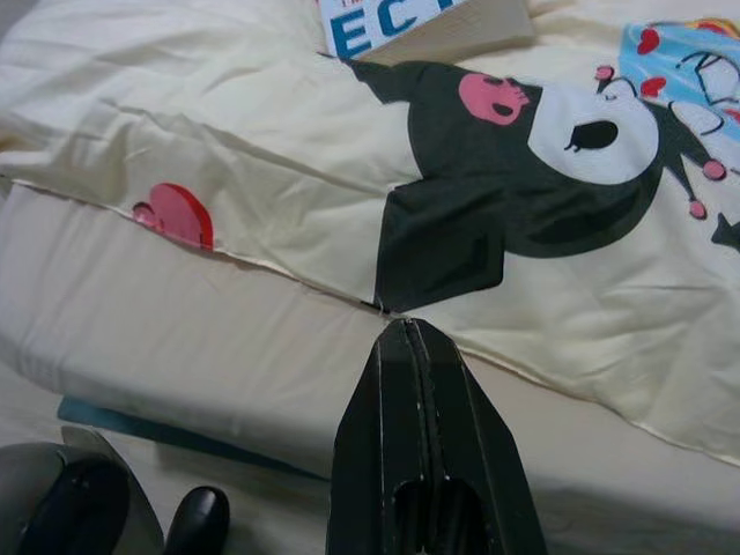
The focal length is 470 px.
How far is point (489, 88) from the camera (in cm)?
26.4
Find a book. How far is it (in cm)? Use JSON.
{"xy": [386, 31], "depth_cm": 30.9}
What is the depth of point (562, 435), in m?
0.256
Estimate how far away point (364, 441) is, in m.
0.073
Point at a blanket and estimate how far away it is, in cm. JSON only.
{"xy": [546, 213], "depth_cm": 24.5}
